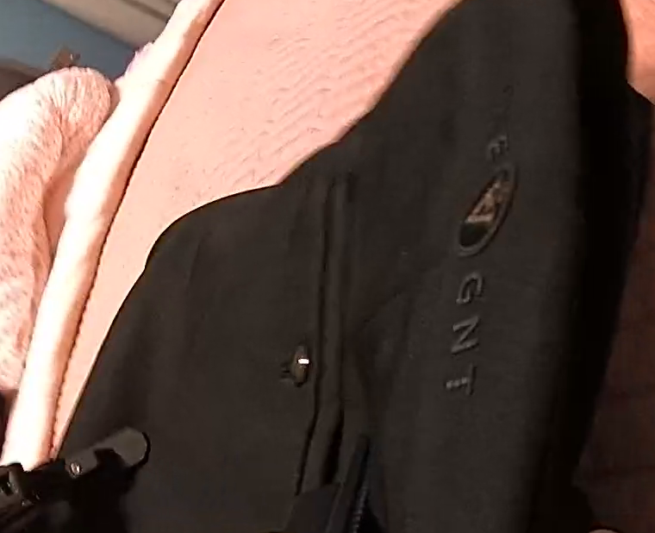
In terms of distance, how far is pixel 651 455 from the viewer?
0.305 feet

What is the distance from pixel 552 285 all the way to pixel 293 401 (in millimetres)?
124

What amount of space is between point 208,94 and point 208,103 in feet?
0.098

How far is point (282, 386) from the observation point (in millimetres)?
191

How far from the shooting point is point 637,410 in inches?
3.94

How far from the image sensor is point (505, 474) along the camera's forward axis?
0.232 feet

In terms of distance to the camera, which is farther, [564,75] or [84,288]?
[84,288]

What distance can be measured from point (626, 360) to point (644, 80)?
87mm

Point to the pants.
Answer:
(442, 300)

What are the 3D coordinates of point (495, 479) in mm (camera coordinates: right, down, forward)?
(24, 32, 72)

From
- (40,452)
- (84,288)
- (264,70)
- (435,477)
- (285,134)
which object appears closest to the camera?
(435,477)

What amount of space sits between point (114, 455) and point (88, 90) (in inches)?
46.16

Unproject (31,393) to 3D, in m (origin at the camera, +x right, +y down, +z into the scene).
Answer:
(-0.463, 0.178, 0.707)

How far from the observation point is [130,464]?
0.261 m

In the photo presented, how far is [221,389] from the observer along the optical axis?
0.229 m

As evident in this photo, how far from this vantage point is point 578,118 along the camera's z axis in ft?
0.289

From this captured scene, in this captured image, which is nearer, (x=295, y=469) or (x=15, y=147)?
(x=295, y=469)

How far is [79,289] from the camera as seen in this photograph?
76.1 cm
